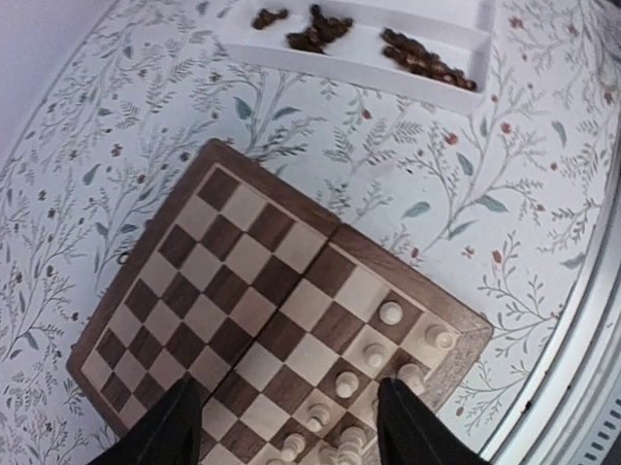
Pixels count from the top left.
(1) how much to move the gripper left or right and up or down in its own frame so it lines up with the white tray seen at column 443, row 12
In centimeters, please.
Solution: right 16.5 cm, up 15.4 cm
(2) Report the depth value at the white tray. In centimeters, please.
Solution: 30.9 cm
